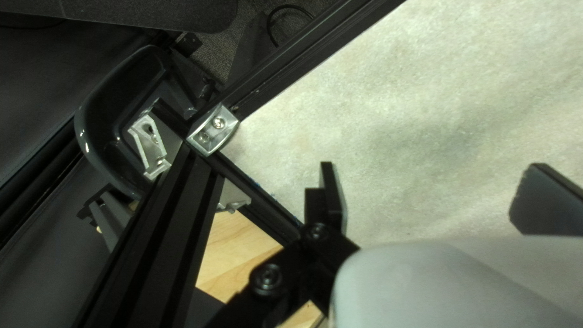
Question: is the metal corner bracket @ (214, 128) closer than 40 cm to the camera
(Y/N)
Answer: Y.

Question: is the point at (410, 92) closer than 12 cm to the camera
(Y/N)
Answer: N.

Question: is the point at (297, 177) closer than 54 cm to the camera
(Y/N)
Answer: Y.

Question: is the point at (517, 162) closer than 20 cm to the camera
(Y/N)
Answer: N.

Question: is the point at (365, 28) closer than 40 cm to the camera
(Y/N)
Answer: Y.

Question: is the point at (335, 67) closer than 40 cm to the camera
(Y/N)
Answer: Y.

